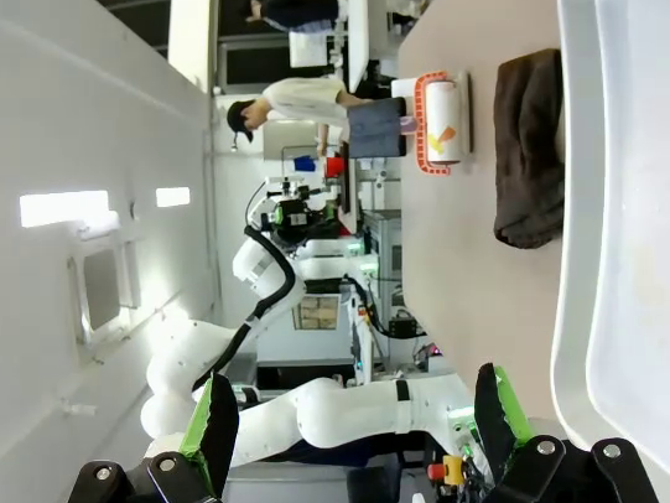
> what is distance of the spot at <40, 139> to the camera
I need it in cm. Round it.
208
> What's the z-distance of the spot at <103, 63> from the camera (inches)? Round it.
108
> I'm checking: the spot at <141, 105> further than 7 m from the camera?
No
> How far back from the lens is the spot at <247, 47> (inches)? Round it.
218
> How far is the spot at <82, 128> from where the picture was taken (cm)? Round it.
255
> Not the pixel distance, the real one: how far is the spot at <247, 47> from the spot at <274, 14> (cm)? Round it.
212
